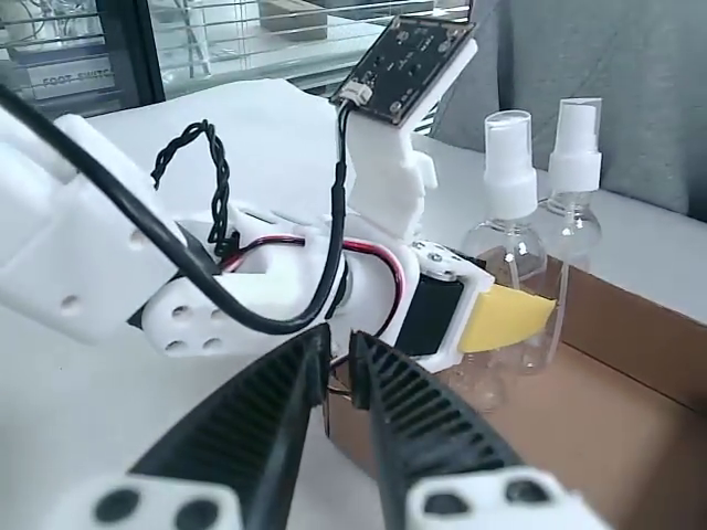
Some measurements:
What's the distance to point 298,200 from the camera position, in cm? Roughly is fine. 45 cm
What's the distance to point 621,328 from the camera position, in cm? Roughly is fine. 28 cm
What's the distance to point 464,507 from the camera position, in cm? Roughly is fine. 7 cm
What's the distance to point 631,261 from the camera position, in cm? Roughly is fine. 39 cm
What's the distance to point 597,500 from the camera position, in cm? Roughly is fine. 23 cm
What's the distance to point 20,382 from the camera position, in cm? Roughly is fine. 27 cm
